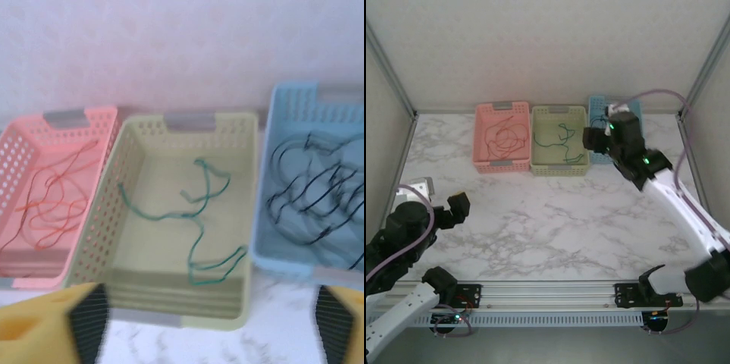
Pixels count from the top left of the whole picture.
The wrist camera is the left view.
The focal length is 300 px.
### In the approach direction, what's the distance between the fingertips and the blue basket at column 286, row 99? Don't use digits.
four hundred sixteen millimetres

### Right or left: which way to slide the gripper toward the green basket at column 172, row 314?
left

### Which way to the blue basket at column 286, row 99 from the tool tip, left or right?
right

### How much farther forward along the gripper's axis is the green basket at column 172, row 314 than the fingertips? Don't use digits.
one hundred forty millimetres

